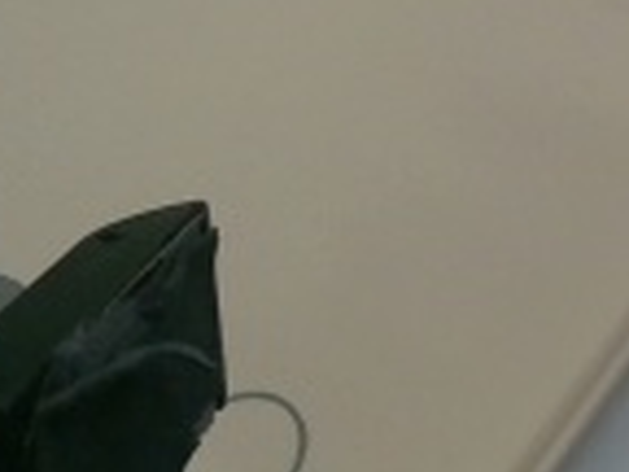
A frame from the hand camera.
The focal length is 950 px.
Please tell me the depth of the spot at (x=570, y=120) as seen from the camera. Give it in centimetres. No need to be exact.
Approx. 22 cm.
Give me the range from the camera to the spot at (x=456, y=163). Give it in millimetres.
Approx. 215 mm.
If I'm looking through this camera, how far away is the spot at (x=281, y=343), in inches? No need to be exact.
Approx. 8 in.
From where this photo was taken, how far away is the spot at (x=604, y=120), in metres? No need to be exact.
Approx. 0.21 m.
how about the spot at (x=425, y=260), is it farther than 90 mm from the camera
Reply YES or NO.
YES.
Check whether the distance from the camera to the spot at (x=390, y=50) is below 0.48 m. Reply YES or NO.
YES.
